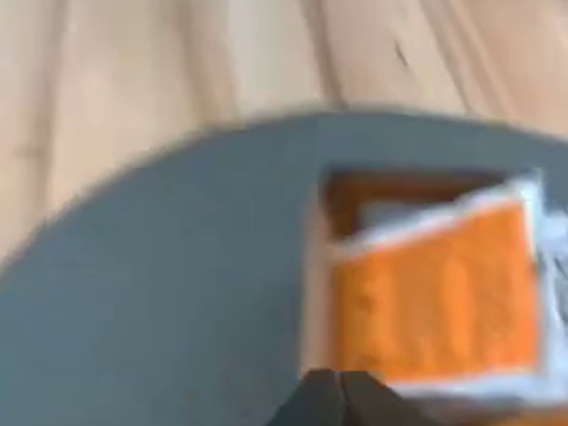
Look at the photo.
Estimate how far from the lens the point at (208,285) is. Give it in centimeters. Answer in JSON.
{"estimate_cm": 27.9}
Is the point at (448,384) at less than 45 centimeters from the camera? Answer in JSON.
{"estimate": true}
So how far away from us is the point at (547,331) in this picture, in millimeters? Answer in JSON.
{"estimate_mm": 189}
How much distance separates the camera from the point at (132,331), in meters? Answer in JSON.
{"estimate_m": 0.263}
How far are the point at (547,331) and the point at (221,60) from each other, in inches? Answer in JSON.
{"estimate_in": 9.6}
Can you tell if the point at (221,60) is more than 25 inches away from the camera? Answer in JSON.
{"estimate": false}
